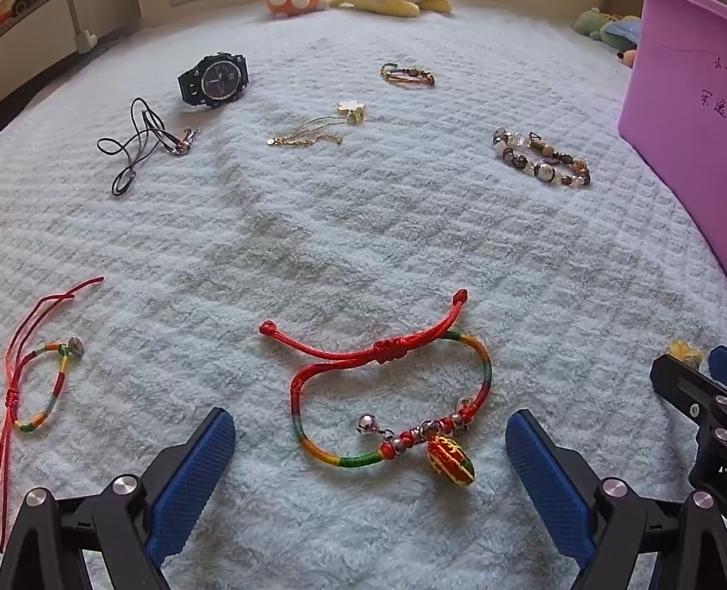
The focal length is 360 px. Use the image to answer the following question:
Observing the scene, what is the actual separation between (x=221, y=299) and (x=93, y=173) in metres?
0.208

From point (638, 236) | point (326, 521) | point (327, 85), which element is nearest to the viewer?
point (326, 521)

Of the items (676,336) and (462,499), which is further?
(676,336)

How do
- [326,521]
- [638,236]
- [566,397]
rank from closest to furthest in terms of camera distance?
[326,521], [566,397], [638,236]

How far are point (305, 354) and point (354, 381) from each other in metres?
0.021

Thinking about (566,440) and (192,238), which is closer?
(566,440)

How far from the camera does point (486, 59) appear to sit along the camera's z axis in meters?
0.368

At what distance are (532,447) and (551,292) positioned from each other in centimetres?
8.3

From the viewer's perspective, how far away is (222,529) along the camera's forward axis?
0.291 ft

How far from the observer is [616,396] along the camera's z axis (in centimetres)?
11.6

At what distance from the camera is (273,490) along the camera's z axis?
3.85 inches

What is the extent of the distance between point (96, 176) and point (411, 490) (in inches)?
11.91

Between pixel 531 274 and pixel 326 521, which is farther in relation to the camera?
pixel 531 274

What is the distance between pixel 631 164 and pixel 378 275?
0.261 metres

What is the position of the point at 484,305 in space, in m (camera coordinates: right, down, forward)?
(0.050, 0.004, 0.141)

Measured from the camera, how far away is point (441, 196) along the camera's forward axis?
0.593ft

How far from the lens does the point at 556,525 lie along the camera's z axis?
0.067m

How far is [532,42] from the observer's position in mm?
504

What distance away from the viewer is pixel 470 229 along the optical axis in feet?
0.550

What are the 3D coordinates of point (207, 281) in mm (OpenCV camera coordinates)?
(-69, -7, 149)

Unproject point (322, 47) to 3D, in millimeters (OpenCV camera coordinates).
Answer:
(-53, -316, 373)

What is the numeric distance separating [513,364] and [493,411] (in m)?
0.021

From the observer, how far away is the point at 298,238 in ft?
0.530
